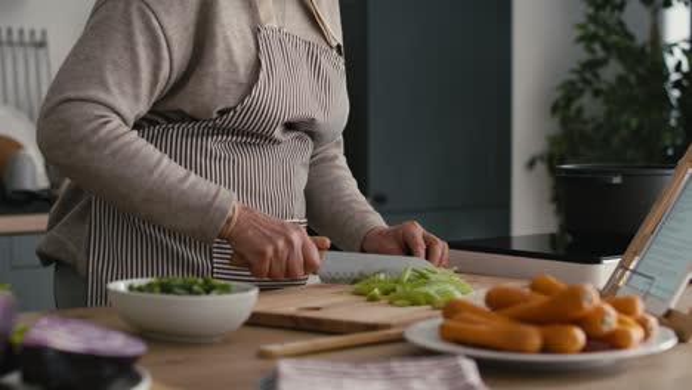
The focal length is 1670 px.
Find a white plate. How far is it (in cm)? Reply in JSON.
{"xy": [537, 361], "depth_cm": 171.2}
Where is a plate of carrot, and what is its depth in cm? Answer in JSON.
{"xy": [544, 325], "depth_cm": 174.9}
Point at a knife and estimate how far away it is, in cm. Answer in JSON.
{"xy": [355, 265], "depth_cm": 239.1}
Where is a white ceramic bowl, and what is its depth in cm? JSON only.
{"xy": [184, 312], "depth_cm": 184.4}
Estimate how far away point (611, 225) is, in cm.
256.4
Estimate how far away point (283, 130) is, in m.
2.465
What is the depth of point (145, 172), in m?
2.200
